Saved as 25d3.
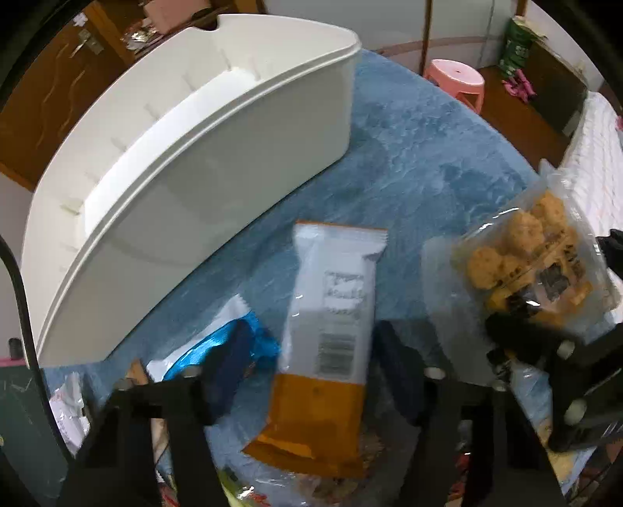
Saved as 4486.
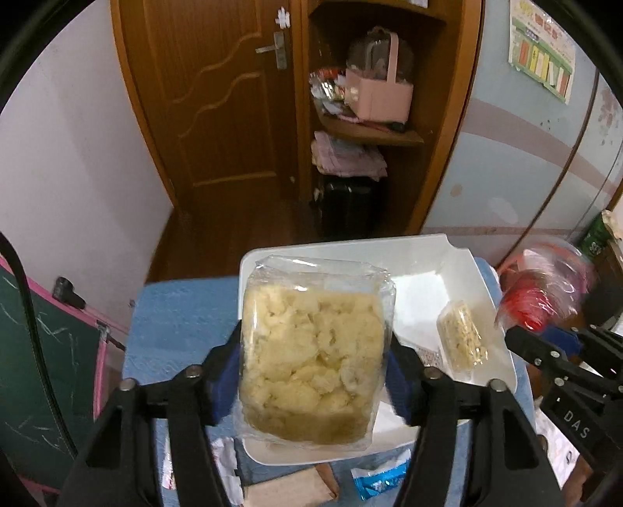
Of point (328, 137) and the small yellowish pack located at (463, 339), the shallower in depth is the small yellowish pack located at (463, 339).
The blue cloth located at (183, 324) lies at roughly 0.327 m from the camera.
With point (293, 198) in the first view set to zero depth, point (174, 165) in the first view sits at -0.064 m.
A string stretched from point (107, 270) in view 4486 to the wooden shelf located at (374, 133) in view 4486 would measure 1.140 m.
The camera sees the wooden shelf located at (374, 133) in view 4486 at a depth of 0.605 m.
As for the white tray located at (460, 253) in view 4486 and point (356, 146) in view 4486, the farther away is point (356, 146) in view 4486.
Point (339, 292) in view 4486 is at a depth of 0.098 m.
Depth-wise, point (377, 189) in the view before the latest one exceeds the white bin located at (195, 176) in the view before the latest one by 0.043 m.
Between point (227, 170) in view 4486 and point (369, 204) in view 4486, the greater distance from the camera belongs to point (227, 170) in view 4486.
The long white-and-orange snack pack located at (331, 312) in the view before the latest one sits 0.099 m from the camera.
